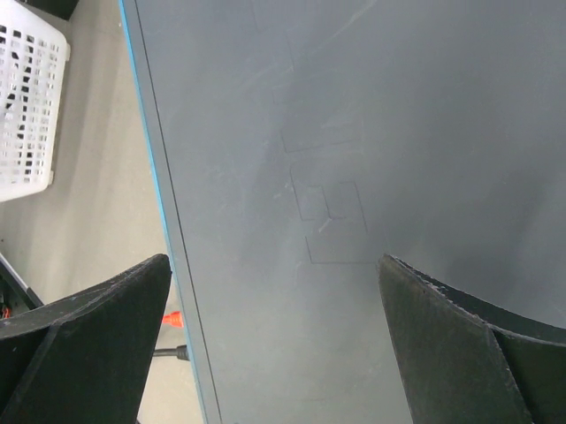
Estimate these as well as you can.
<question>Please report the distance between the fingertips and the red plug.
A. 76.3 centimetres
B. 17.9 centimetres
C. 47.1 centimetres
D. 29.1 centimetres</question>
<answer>B</answer>
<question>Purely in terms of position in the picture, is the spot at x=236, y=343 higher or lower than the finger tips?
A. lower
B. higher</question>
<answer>A</answer>
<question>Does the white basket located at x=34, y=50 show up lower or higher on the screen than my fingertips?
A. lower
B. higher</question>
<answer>B</answer>
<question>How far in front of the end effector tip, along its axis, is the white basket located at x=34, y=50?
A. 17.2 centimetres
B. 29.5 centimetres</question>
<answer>B</answer>
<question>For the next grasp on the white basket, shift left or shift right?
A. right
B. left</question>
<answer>B</answer>
